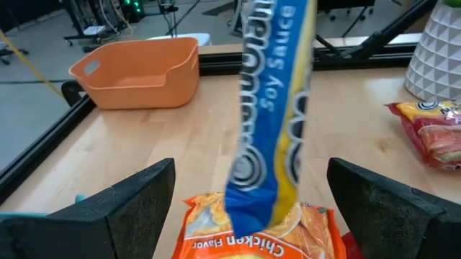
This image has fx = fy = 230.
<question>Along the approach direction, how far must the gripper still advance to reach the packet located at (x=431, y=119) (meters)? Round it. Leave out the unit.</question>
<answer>0.16</answer>
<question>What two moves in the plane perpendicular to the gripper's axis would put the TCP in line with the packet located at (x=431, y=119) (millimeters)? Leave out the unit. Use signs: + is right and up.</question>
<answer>223, -23</answer>
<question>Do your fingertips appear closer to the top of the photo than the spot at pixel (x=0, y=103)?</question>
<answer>no</answer>
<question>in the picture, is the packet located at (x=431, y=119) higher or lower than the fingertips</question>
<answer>higher</answer>
